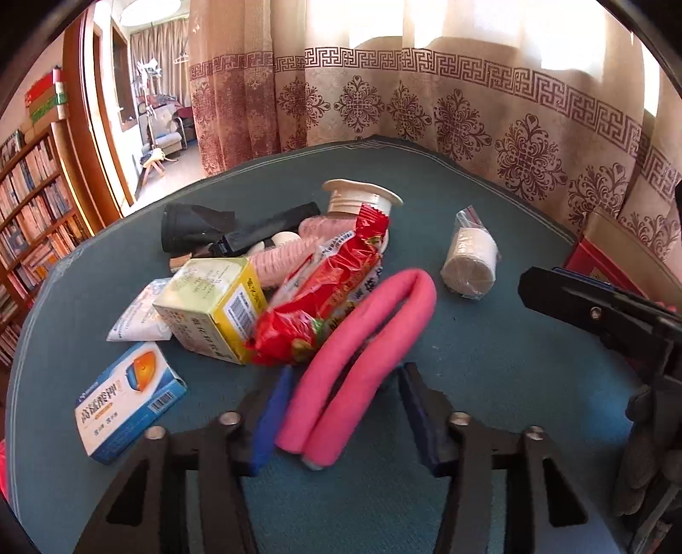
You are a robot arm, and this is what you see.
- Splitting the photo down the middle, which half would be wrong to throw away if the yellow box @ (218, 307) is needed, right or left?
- Left
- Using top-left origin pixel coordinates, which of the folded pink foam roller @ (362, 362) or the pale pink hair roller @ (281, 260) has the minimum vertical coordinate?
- The pale pink hair roller
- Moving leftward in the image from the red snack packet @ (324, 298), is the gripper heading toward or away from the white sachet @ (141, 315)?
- Toward
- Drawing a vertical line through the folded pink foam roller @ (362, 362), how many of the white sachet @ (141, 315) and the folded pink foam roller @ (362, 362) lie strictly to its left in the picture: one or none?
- One
